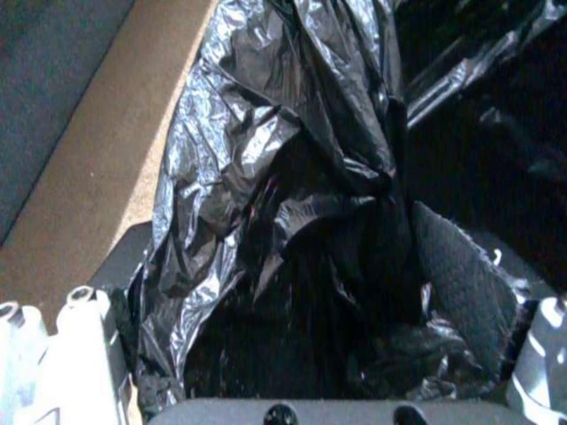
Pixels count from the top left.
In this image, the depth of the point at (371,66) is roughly 11.7 cm.
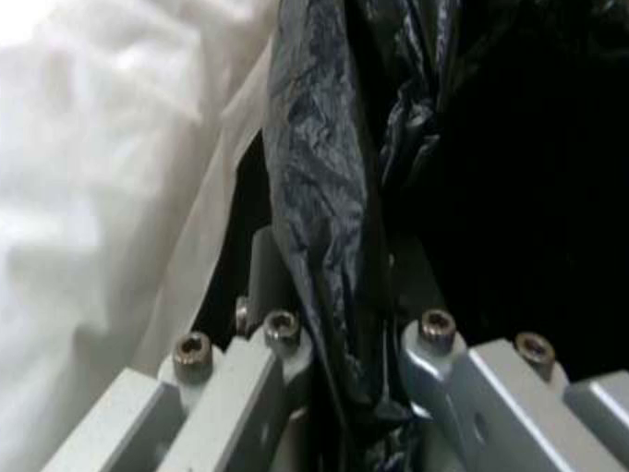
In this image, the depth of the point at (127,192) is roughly 23.9 cm.
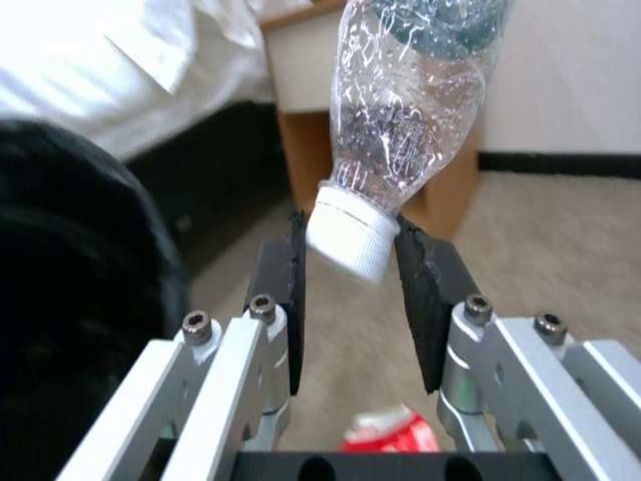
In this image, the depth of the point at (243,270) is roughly 90.5 cm.
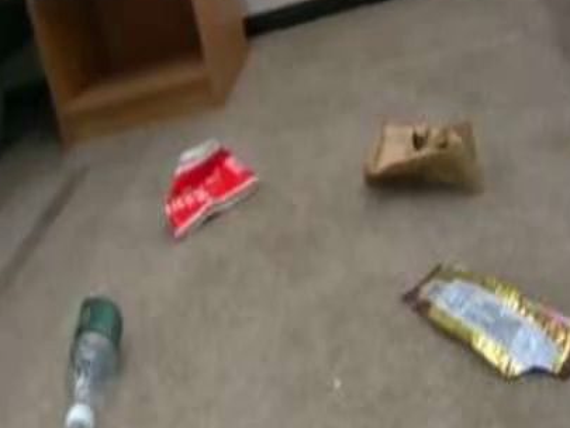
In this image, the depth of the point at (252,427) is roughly 74.8 cm.
